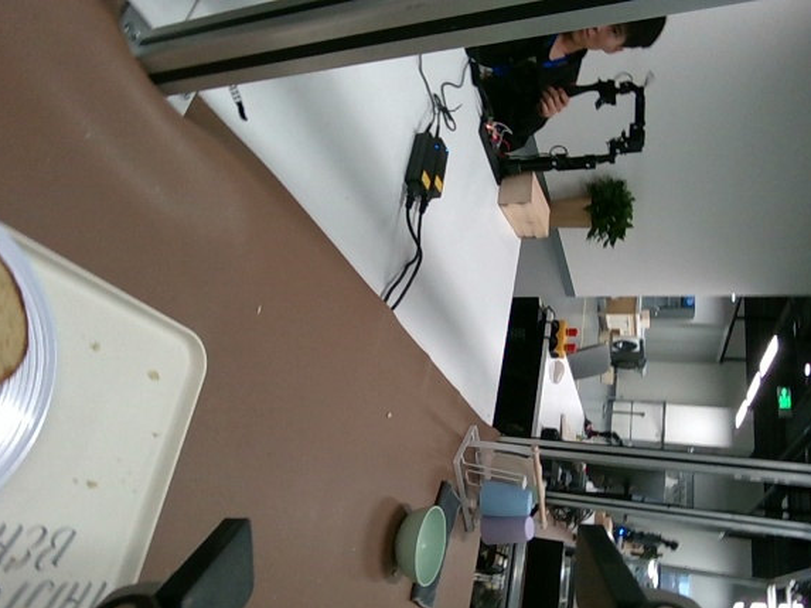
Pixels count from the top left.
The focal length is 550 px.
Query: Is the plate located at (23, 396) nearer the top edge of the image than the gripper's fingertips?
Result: Yes
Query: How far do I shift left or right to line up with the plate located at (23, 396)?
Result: Left by 0.27 m
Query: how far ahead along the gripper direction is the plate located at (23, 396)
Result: 0.19 m
